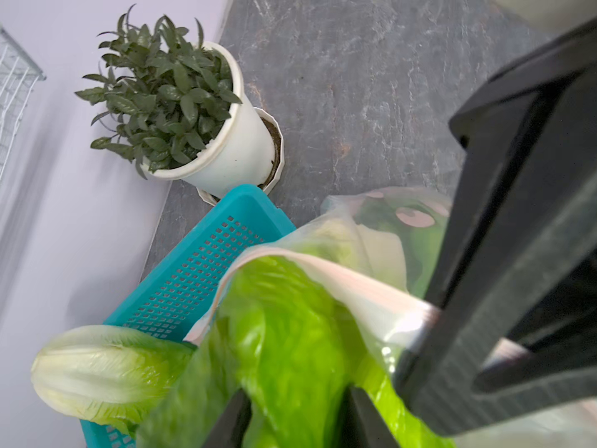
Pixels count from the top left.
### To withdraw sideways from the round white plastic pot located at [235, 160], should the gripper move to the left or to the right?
Right.

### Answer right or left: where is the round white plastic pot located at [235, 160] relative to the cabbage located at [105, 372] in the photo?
Right.

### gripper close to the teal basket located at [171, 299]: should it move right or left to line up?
Left.

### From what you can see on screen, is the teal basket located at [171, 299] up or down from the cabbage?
Up.

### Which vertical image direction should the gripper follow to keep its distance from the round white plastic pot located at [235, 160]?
Down.

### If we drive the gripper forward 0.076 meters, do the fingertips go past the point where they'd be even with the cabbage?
Nope.

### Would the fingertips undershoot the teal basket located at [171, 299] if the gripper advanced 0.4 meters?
Nope.

